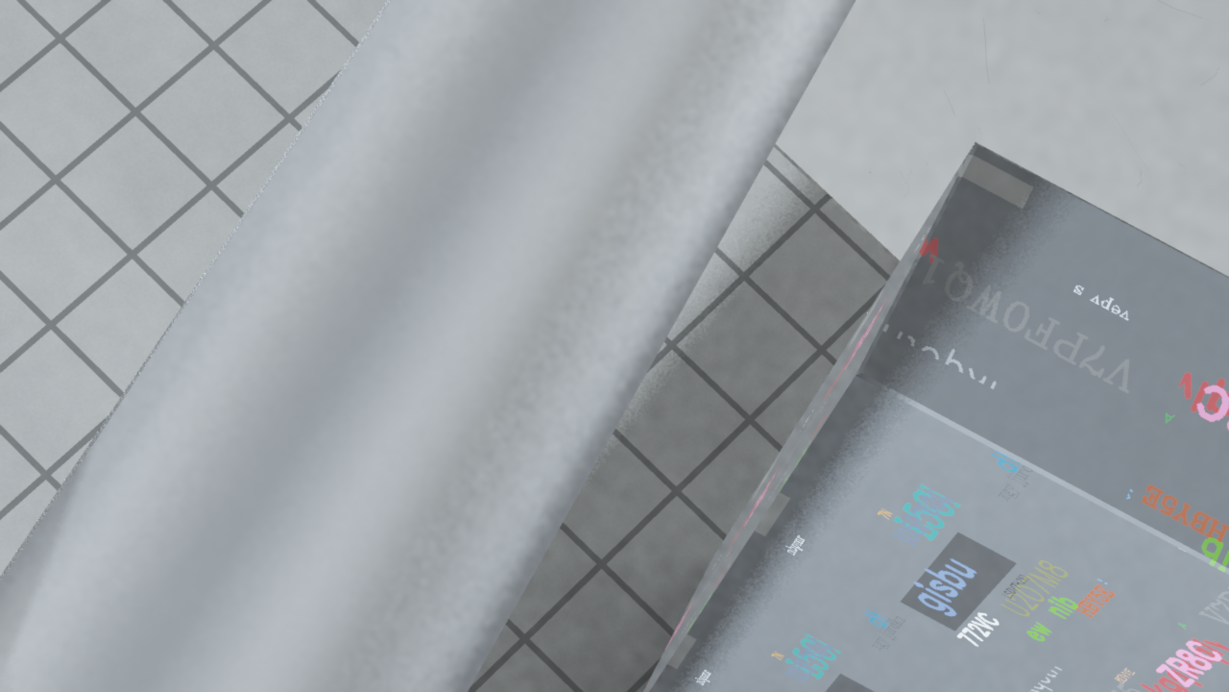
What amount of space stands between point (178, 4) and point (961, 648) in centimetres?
35.0

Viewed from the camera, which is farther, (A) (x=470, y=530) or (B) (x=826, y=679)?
(B) (x=826, y=679)

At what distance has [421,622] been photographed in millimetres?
407

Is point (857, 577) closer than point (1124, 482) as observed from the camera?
No

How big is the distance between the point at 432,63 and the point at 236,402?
0.188 feet

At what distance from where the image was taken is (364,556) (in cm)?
40.2

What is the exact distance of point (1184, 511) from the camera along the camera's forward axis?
2.309ft

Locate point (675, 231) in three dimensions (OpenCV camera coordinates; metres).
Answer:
(0.008, -0.014, 0.448)

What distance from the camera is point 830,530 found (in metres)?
0.778

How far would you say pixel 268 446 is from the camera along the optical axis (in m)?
0.404

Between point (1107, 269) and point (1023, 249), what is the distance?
0.018m

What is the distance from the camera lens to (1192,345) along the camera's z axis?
717 millimetres

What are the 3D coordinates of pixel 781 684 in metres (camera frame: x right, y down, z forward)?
(0.041, 0.084, 0.877)

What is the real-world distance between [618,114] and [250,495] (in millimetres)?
75

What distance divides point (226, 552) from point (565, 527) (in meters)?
0.598

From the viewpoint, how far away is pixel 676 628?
986 millimetres

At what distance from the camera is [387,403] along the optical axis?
0.411 metres

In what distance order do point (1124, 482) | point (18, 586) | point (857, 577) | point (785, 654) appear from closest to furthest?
1. point (18, 586)
2. point (1124, 482)
3. point (857, 577)
4. point (785, 654)

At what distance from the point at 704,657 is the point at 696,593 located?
0.084 meters

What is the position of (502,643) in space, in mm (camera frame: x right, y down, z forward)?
(-31, 82, 978)

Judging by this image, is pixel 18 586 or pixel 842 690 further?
pixel 842 690

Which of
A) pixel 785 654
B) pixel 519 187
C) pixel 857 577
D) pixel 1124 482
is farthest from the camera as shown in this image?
pixel 785 654

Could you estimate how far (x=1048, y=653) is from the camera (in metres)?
0.779
